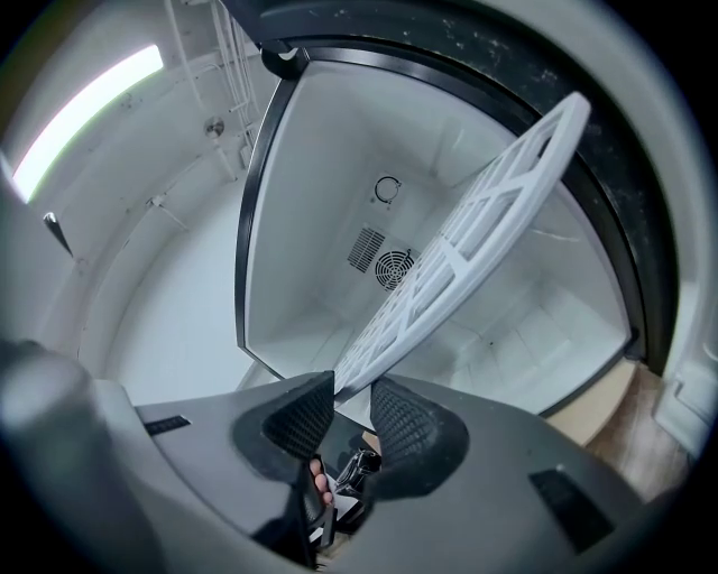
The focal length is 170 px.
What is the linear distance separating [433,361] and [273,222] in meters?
0.42

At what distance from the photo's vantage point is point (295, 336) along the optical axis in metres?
0.32

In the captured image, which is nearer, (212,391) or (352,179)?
(352,179)

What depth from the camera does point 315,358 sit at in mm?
307

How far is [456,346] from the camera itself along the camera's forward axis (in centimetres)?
34.8

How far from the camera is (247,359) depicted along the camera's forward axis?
1055 mm

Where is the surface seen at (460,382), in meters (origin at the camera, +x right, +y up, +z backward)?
(0.217, -0.200, -0.296)

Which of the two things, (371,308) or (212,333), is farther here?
(212,333)

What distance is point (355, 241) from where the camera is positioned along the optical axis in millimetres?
336

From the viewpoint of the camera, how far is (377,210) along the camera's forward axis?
0.29 m

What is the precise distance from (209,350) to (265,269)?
1427 mm

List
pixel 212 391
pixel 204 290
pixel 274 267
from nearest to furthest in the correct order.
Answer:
1. pixel 274 267
2. pixel 212 391
3. pixel 204 290

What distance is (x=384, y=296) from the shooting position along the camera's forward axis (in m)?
0.36

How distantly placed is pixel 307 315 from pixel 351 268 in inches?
5.76

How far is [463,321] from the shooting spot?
32.2cm

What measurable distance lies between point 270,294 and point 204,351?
141.2 cm

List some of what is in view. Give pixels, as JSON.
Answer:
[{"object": "shelf", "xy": [477, 230]}]

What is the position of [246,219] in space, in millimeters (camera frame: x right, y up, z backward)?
(-102, 63, -134)
